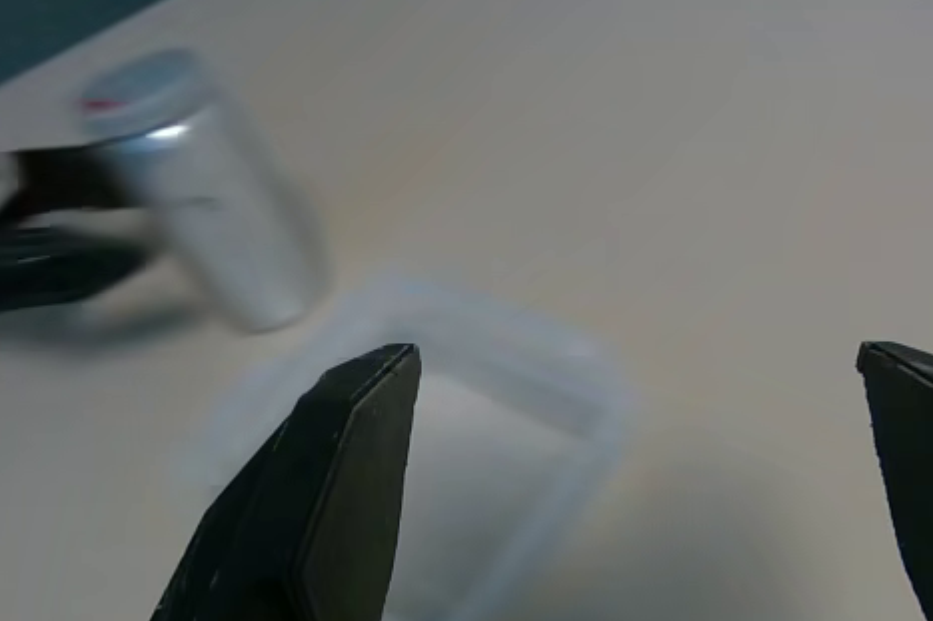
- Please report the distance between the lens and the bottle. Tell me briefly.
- About 29.3 centimetres from the camera.
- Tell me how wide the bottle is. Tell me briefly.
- The bottle: about 5.1 centimetres.
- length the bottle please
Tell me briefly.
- Somewhere around 11.6 centimetres.
